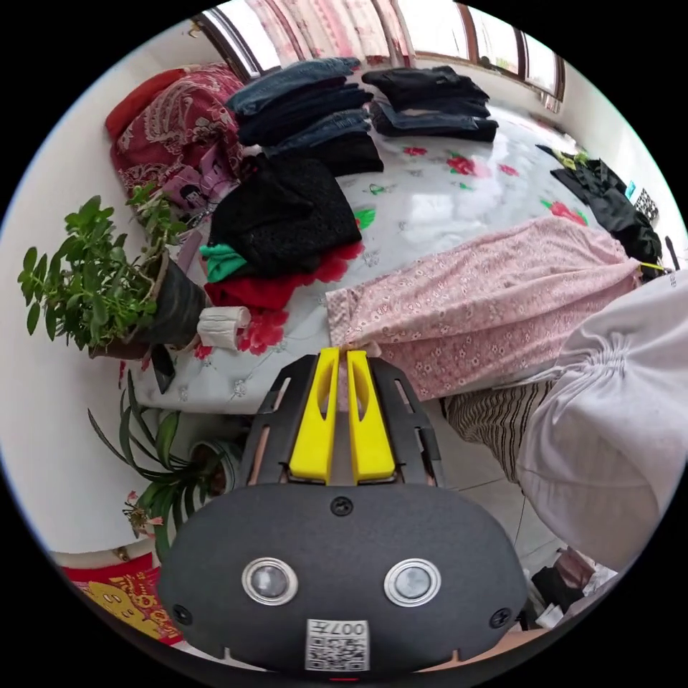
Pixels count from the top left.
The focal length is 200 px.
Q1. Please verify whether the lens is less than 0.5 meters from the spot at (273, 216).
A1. Yes.

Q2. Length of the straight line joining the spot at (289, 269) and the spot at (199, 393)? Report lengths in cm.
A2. 33.6 centimeters.

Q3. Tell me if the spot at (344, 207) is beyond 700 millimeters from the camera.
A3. No.

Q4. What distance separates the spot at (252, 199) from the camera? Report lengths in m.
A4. 0.293 meters.

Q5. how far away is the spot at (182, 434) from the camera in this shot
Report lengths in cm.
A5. 65.6 centimeters.

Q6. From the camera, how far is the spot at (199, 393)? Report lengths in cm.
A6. 37.6 centimeters.

